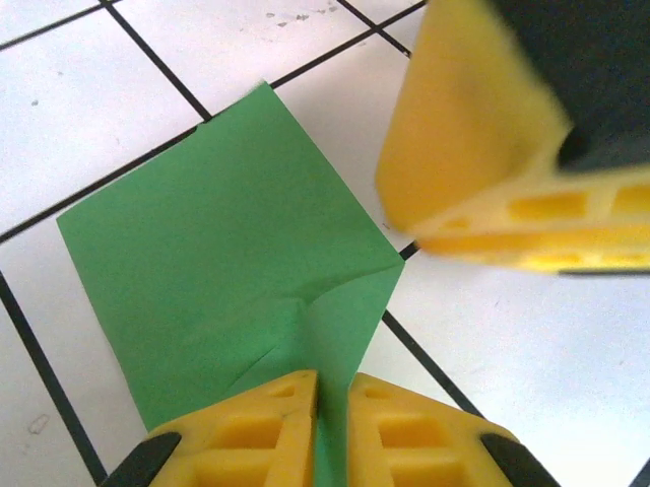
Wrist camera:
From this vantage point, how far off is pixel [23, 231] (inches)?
Approx. 6.0 in.

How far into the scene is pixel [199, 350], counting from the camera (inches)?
Approx. 5.3 in.

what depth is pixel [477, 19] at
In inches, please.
Approx. 2.0 in.

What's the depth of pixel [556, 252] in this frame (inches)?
Approx. 3.0 in.

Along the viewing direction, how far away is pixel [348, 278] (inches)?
Approx. 5.8 in.

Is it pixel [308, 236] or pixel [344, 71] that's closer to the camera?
Pixel [308, 236].

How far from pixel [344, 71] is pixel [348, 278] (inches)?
Approx. 4.1 in.

